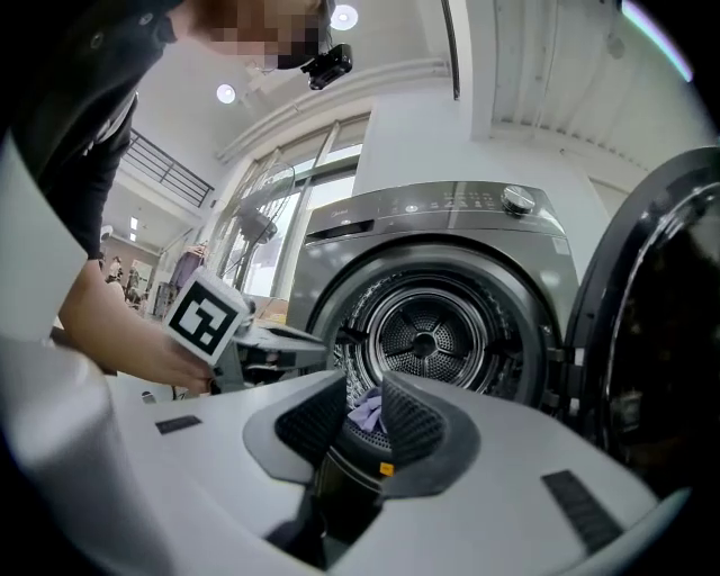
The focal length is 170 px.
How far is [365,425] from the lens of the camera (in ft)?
0.91

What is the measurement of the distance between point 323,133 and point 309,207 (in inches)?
87.11

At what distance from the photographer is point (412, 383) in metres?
0.08

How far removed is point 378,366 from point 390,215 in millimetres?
632

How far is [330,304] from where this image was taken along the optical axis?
1.114ft

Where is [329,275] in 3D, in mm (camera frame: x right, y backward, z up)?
(-71, -345, 26)

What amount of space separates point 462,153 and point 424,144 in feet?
1.31

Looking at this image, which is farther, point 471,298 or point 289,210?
point 289,210

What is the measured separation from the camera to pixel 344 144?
2.30 m

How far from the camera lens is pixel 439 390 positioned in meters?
0.07

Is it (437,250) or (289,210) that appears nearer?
(437,250)

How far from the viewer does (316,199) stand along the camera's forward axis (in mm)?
2093

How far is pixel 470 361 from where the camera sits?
1.939ft

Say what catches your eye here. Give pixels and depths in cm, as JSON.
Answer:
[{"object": "drum", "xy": [425, 338], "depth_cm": 68.7}]

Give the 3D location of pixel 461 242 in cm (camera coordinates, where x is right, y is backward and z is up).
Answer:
(17.4, -27.2, 8.1)

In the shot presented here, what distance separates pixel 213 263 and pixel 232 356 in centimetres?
349.9

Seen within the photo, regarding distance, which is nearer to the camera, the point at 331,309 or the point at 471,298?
the point at 331,309

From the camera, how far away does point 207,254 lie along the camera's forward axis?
95.88 inches
